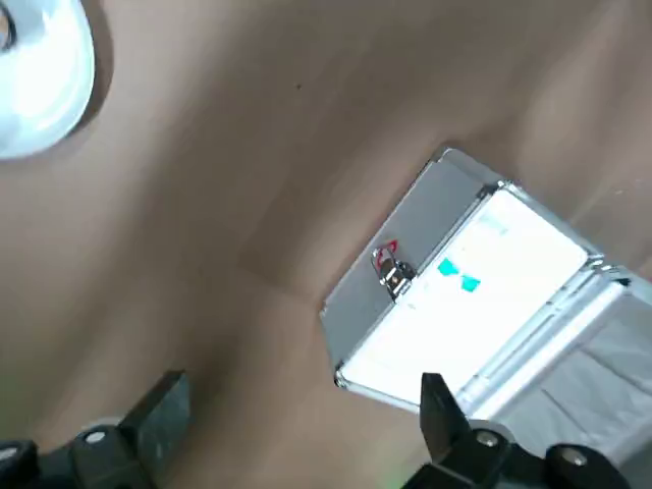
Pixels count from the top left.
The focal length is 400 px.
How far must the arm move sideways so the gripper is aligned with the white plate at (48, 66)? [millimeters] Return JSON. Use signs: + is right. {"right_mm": -222}
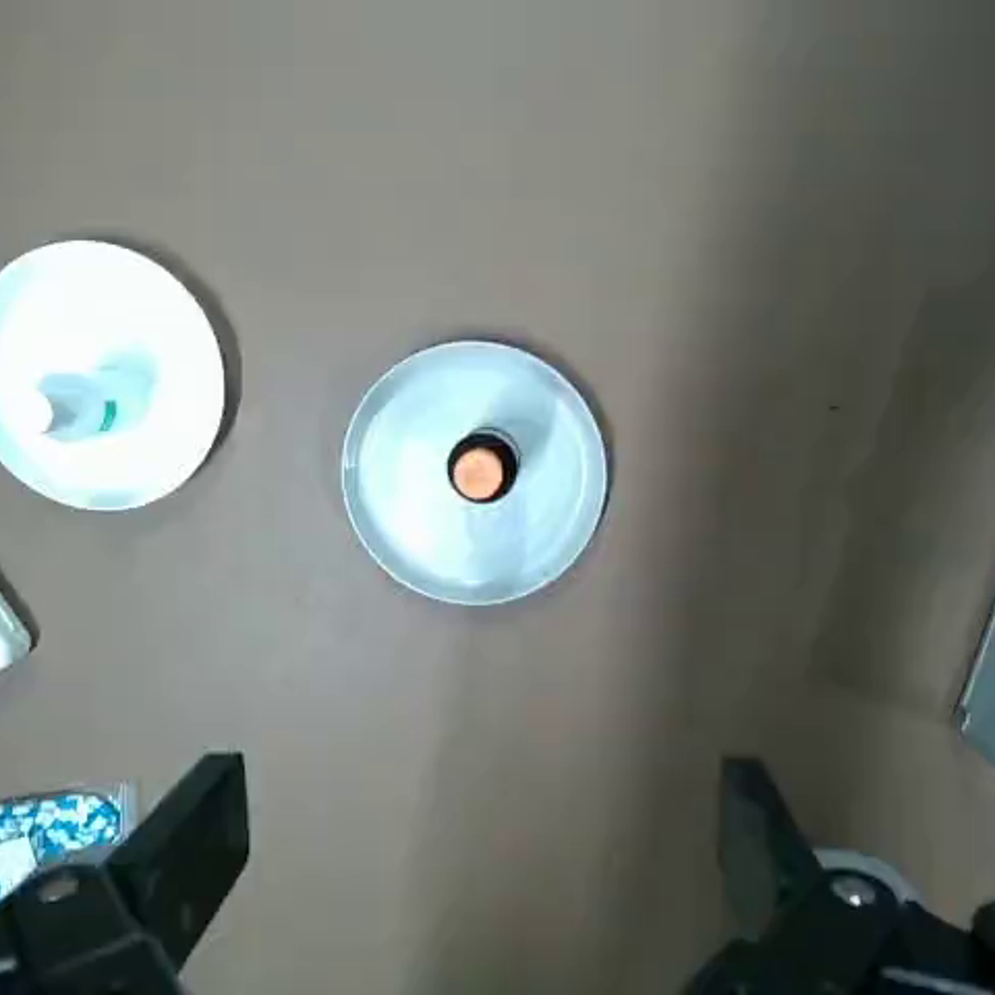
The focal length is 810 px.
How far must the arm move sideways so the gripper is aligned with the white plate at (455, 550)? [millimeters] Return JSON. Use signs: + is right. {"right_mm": -53}
